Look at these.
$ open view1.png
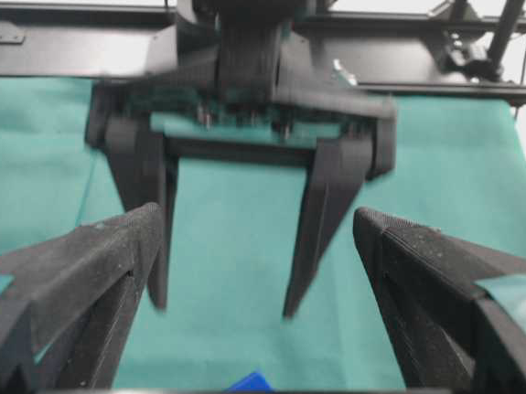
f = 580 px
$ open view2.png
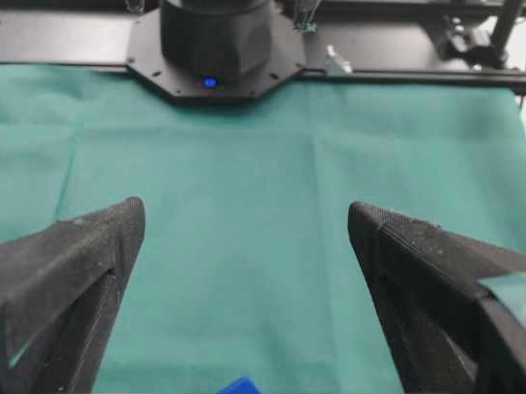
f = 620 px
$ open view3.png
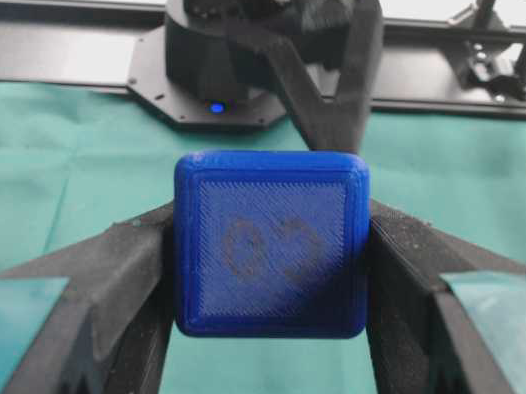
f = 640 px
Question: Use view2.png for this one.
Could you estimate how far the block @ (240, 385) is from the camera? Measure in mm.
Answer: 438 mm

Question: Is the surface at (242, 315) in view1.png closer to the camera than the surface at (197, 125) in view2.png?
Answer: Yes

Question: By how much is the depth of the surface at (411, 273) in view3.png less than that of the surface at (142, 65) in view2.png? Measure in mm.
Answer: 535 mm

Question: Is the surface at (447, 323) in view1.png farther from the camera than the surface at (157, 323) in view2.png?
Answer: No

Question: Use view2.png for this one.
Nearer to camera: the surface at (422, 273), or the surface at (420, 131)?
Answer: The surface at (422, 273)

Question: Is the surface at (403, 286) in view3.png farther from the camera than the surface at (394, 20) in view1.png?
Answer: No

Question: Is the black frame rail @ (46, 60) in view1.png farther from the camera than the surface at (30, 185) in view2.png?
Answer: Yes

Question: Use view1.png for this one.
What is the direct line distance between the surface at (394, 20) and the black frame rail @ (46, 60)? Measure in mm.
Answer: 457 mm

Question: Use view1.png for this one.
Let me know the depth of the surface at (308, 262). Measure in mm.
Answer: 243 mm

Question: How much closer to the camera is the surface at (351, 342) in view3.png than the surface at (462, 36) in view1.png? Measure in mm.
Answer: 315 mm

